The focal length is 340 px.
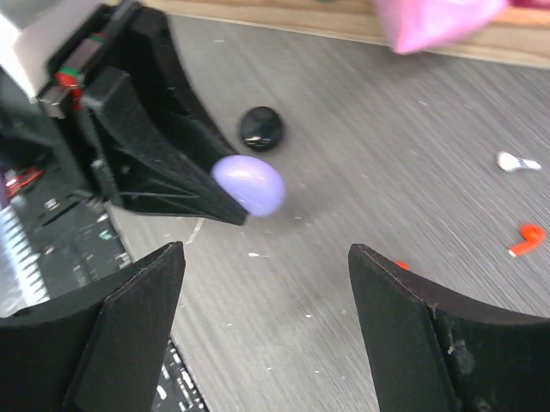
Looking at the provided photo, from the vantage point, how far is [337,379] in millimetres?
301

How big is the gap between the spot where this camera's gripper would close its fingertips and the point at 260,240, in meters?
0.193

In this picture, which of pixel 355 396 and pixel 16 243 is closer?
pixel 355 396

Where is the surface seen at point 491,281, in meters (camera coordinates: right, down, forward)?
(0.194, 0.063, 0.293)

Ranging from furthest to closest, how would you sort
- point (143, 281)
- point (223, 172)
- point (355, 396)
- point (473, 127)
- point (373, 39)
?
point (373, 39) → point (473, 127) → point (355, 396) → point (223, 172) → point (143, 281)

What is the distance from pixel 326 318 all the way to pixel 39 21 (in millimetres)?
290

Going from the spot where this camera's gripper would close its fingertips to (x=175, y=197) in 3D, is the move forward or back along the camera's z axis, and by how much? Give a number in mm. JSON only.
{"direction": "forward", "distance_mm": 64}

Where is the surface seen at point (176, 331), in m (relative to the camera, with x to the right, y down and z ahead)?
(-0.094, 0.123, 0.339)

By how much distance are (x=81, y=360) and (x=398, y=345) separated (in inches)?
3.11

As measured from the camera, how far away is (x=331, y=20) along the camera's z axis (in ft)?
1.145

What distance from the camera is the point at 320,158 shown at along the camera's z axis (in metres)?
0.347

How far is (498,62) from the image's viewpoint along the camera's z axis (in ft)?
1.085

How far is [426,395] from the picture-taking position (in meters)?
0.077

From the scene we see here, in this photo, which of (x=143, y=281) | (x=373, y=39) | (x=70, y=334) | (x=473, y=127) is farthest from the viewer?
(x=373, y=39)

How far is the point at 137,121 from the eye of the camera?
158 millimetres

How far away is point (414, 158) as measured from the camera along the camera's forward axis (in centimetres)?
32.9

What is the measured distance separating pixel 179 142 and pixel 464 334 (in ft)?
0.617

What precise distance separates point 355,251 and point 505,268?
232mm

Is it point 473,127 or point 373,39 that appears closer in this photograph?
point 473,127

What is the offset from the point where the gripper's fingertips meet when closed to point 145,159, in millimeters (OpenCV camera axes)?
(-59, -43, 16)

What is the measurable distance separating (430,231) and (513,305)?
3.56 inches

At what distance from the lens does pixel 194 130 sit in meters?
0.199

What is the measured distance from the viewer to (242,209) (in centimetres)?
21.5

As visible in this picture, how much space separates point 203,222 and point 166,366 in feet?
0.486

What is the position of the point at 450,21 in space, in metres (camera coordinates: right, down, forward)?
(0.150, -0.157, 0.278)

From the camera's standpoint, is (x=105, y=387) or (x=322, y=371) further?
(x=322, y=371)

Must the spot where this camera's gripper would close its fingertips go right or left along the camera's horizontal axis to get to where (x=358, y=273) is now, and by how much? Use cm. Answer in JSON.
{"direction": "right", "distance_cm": 3.7}
